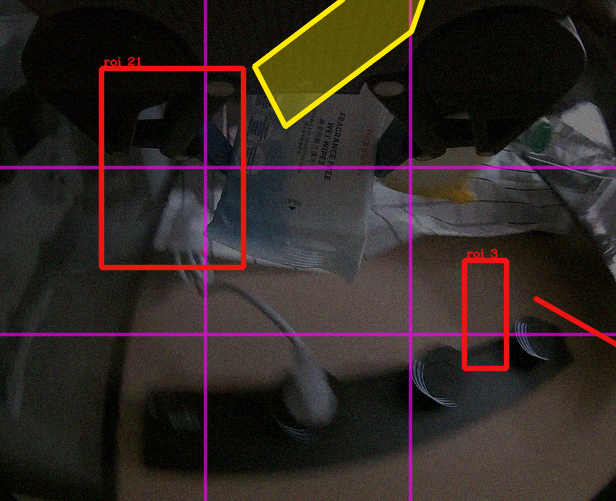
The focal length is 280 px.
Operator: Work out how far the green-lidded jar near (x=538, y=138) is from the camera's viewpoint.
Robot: 349mm
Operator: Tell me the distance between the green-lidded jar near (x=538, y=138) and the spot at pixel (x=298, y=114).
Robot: 487mm
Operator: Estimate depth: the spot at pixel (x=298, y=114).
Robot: 111mm
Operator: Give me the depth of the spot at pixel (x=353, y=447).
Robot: 178mm
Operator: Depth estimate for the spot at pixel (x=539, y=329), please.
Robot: 246mm
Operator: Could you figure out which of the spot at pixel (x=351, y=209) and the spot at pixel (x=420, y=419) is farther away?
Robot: The spot at pixel (x=420, y=419)
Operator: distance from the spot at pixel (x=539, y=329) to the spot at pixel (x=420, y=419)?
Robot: 195mm
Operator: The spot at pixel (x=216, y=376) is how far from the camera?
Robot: 226mm
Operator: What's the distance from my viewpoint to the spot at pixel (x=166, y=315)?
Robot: 267mm
